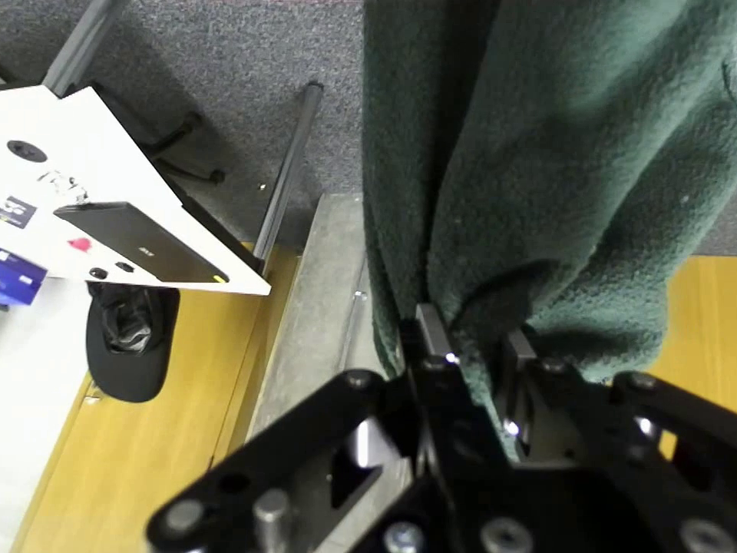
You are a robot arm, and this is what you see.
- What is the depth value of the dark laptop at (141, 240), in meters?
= 1.23
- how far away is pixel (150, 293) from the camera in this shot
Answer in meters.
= 1.94
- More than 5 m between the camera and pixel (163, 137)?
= Nope
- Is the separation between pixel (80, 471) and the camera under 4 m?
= Yep
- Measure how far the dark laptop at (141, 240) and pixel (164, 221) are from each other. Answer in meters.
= 0.11
